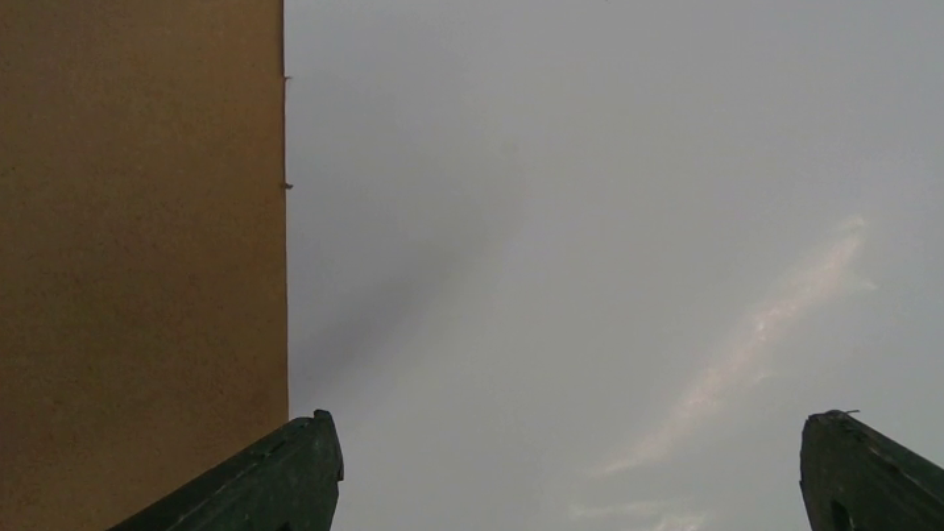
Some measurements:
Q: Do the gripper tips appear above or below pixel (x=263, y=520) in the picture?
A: Above.
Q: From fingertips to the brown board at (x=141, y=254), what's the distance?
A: Roughly 5.7 in.
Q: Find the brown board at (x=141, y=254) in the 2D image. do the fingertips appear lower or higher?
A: Lower.
